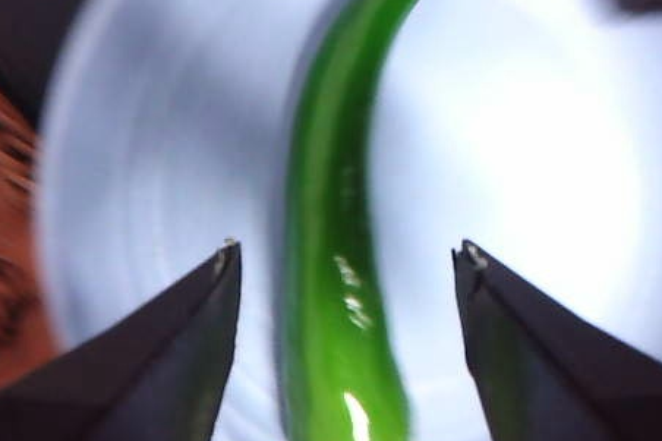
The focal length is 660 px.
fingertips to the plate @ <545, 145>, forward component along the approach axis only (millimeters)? 129
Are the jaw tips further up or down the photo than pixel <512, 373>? up
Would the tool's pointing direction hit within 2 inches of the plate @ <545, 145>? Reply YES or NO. NO
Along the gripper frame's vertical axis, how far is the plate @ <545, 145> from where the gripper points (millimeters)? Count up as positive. -26
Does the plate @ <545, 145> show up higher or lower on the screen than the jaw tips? higher
